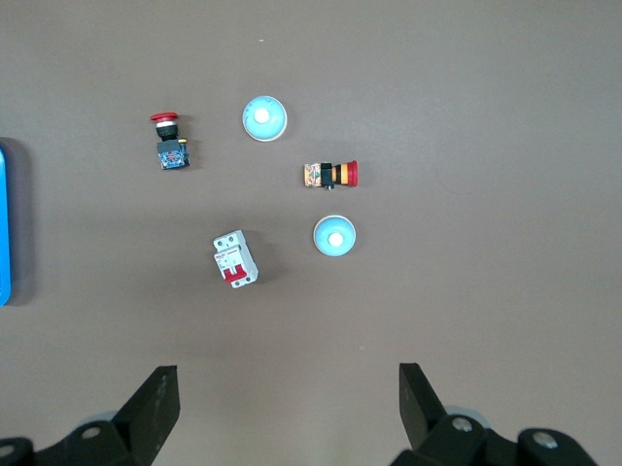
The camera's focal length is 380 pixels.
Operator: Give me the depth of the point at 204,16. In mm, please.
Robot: 529 millimetres
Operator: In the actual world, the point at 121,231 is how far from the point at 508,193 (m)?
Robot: 0.598 metres
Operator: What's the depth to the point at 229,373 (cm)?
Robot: 62.2 centimetres
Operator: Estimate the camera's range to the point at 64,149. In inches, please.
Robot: 22.1 inches
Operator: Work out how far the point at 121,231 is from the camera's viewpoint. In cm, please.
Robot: 58.2 centimetres
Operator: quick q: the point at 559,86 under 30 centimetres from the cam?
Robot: No
